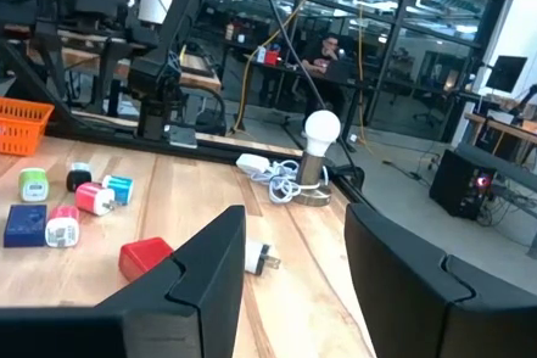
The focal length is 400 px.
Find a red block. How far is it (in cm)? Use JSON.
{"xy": [143, 253], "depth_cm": 38.3}
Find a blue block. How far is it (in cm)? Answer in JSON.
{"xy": [27, 221], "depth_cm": 40.5}
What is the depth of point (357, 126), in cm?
447.6
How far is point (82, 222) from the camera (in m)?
0.46
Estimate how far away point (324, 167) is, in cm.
71.6
